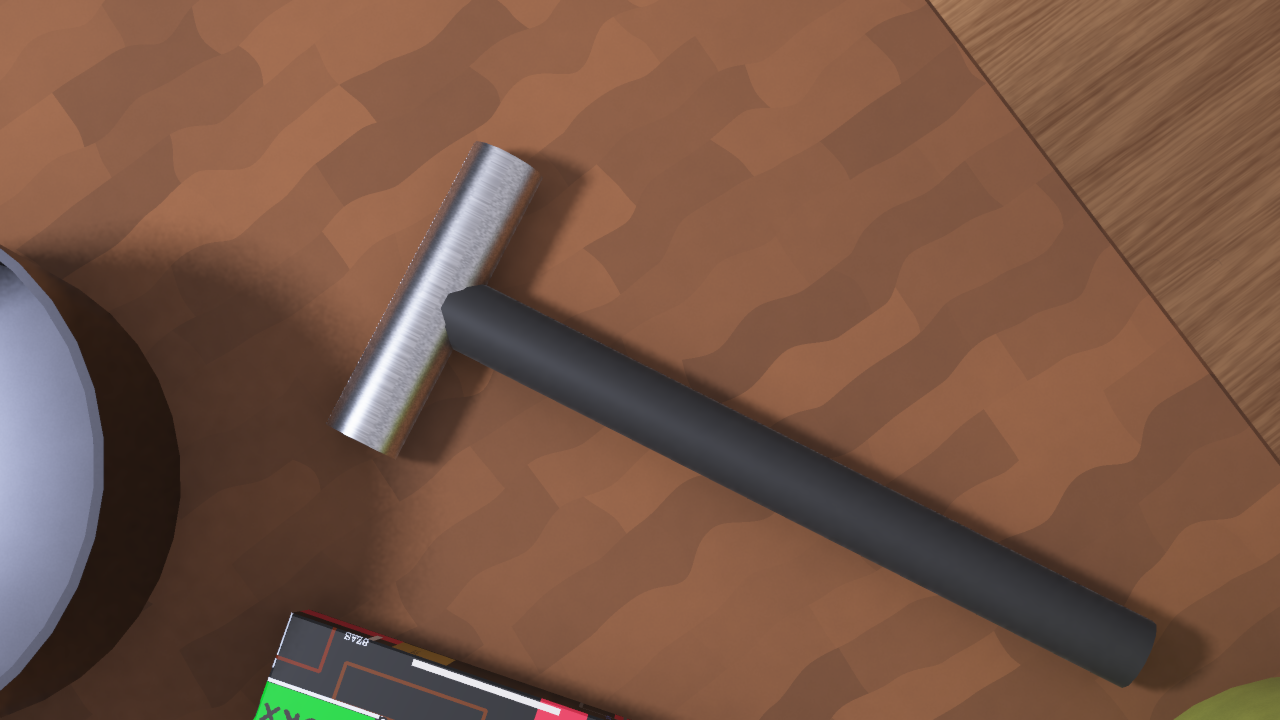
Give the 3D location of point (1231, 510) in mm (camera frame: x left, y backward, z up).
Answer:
(-206, -597, -52)

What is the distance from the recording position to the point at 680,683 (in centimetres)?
58.9

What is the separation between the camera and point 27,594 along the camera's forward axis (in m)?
0.588

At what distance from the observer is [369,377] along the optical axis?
1.888 ft

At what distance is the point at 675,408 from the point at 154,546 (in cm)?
18.0

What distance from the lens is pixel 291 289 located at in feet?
1.982

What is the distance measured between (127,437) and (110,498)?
27 millimetres

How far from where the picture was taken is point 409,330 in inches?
22.68

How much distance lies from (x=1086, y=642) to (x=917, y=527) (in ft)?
0.220

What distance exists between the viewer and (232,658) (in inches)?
23.22

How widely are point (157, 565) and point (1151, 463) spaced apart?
345 mm

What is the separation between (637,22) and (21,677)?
0.992 ft

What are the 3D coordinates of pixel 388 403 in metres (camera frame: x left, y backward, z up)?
(0.084, -0.574, -0.015)

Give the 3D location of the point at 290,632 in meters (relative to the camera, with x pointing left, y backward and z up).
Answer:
(0.114, -0.559, -0.089)

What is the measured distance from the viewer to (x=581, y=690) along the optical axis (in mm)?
589

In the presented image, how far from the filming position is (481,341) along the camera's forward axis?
0.578 m

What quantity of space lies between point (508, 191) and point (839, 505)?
6.07 inches

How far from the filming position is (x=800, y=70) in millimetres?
614
